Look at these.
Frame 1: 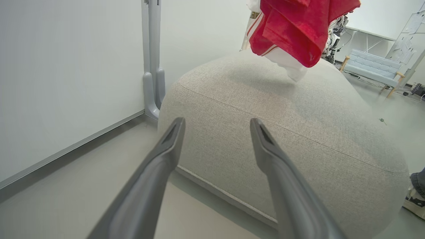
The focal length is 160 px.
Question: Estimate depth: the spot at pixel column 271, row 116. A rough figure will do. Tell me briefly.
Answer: Roughly 31 centimetres.

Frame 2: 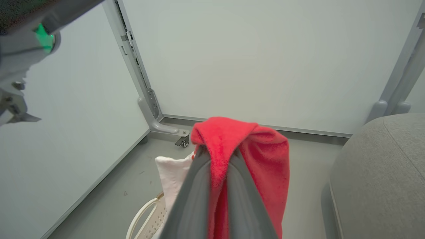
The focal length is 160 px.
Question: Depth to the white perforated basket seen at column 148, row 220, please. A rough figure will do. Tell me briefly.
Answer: Maybe 40 centimetres.

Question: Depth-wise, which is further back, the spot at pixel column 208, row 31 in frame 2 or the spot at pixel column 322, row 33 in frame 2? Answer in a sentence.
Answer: The farther one is the spot at pixel column 208, row 31 in frame 2.

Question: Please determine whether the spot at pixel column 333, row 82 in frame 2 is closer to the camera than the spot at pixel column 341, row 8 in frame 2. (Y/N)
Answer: N

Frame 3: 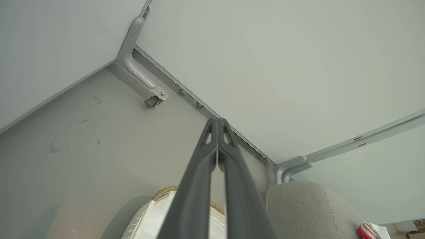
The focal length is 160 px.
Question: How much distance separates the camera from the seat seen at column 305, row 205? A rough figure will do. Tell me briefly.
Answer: 52 centimetres from the camera.

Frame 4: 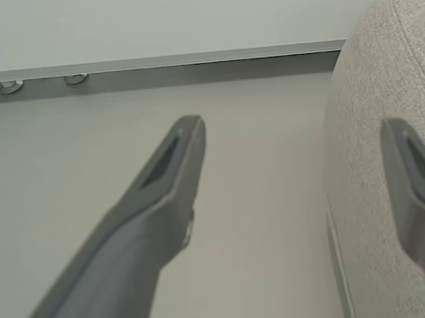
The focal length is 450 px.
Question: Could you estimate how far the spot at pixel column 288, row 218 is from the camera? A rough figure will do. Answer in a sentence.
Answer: The depth is 55 centimetres.

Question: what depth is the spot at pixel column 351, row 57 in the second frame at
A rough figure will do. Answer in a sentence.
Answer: I'd say 49 centimetres.

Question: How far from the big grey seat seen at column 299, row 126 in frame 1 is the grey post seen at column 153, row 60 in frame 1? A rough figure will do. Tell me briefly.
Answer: Estimated: 55 centimetres.

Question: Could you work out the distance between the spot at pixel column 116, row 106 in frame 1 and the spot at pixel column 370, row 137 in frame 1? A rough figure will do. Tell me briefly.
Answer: About 68 centimetres, straight-line.

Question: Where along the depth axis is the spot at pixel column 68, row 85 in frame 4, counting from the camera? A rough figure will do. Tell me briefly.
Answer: Around 78 centimetres.

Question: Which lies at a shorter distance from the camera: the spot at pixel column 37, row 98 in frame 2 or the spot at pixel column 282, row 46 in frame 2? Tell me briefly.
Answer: Closer: the spot at pixel column 37, row 98 in frame 2

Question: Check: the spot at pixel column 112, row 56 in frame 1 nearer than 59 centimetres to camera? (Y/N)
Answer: Y

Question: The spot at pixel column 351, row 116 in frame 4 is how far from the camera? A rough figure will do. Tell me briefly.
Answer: Looks like 30 centimetres.

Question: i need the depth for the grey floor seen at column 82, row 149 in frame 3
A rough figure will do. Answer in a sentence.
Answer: It's about 41 centimetres away.

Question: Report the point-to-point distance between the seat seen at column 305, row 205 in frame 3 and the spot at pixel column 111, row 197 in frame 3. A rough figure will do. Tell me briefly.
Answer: Estimated: 58 centimetres.

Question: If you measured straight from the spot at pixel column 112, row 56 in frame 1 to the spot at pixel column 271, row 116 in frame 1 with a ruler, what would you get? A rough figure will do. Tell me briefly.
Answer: Just about 47 centimetres.

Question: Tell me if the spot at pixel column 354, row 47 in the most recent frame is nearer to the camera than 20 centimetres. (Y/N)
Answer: N

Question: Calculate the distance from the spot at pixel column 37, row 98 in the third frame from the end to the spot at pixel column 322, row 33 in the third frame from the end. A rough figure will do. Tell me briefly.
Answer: About 82 centimetres, straight-line.

